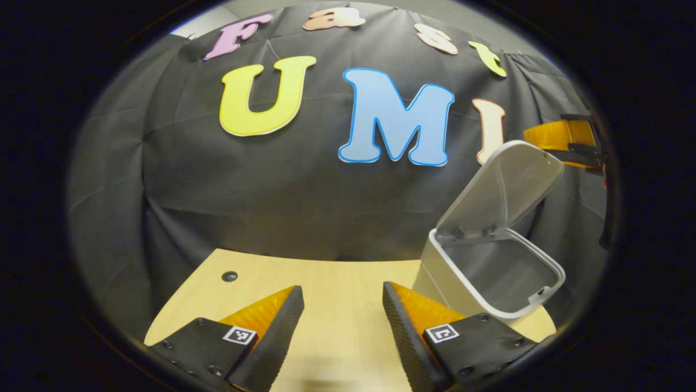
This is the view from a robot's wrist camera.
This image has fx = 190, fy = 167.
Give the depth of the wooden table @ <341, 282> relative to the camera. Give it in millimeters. It's roughly 513 mm from the lens.
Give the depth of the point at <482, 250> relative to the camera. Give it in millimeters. It's roughly 240 mm from the lens.
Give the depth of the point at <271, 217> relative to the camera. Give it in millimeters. It's roughly 526 mm from the lens.
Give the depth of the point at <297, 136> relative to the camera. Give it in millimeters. It's roughly 464 mm from the lens.
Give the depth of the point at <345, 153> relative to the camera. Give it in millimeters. It's roughly 478 mm from the lens.
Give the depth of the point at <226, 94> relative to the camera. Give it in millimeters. It's roughly 407 mm from the lens.
